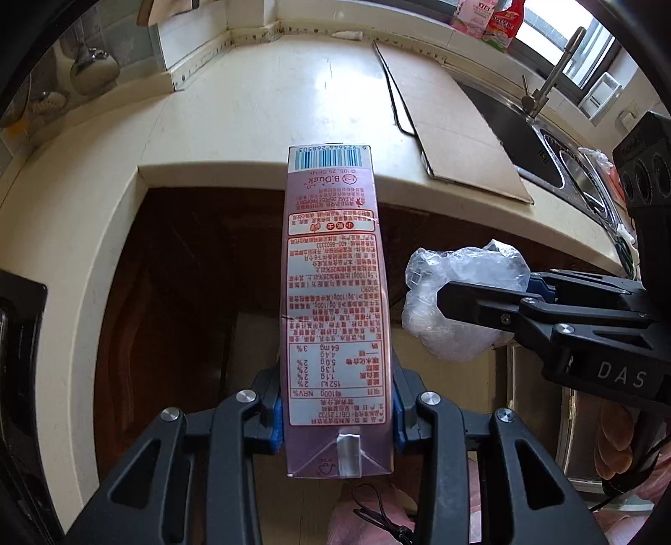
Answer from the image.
Pixel [371, 472] or pixel [216, 209]: which one is farther away from the camera? Return JSON.
Answer: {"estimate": "pixel [216, 209]"}
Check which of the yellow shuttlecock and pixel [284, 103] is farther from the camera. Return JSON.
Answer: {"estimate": null}
From the camera, how far is the strawberry milk carton, in cm? Return JSON.
Answer: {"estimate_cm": 8.2}
Check whether the camera can see a cream counter. Return JSON.
Answer: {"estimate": true}
